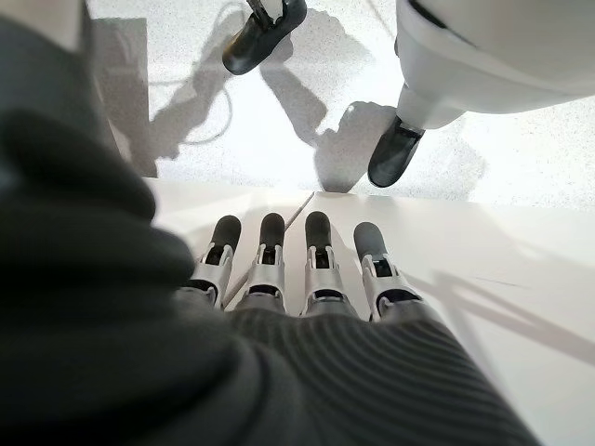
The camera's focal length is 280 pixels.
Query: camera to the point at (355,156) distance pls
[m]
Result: 0.491 m
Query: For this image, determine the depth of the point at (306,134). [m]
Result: 0.502 m
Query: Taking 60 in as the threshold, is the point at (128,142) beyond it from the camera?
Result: no
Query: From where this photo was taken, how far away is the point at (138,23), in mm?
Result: 527 mm
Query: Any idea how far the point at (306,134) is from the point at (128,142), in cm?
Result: 37.5 cm
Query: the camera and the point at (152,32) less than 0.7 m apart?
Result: yes
